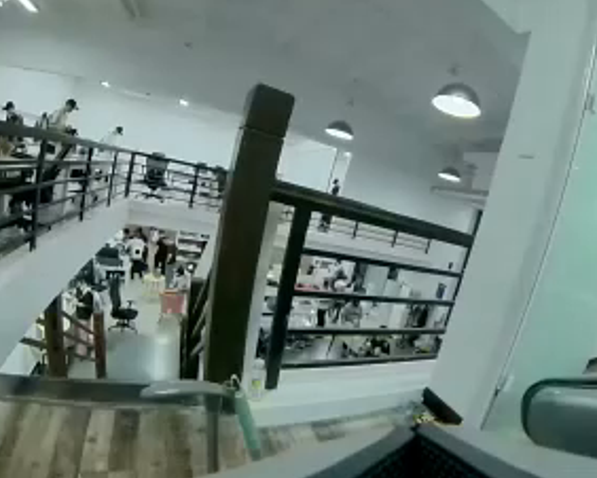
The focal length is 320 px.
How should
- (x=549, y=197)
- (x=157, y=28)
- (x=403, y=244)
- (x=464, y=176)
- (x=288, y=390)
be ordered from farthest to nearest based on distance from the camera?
1. (x=403, y=244)
2. (x=464, y=176)
3. (x=157, y=28)
4. (x=288, y=390)
5. (x=549, y=197)

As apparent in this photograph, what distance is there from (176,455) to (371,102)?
605.9cm

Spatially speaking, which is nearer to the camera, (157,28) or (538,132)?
(538,132)

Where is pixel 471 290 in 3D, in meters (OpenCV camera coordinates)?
(0.838, 0.253, 1.400)

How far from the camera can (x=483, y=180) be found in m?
5.842

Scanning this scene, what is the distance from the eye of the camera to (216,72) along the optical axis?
19.449 ft

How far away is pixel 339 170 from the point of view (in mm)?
6730

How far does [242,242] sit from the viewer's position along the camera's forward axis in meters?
1.188

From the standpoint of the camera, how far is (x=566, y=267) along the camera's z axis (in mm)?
1139

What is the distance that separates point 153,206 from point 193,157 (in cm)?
125.9

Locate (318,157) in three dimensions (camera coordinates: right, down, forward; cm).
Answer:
(37.8, -171.7, 678.7)

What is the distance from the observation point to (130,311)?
21.099 feet

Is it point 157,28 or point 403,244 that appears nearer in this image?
point 157,28

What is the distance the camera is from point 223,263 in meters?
1.185

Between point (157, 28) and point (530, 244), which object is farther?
point (157, 28)

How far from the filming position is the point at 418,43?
12.456 ft

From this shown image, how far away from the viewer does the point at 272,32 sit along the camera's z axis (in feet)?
15.830

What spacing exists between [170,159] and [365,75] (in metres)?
4.088

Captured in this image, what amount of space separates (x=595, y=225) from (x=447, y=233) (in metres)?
0.794

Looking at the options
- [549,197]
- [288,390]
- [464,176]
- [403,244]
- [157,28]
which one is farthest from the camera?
[403,244]

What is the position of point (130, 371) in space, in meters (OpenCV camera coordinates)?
(-2.763, 1.987, 4.899)

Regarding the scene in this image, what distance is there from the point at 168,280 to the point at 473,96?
6.493 meters

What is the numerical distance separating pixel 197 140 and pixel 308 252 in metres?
6.208
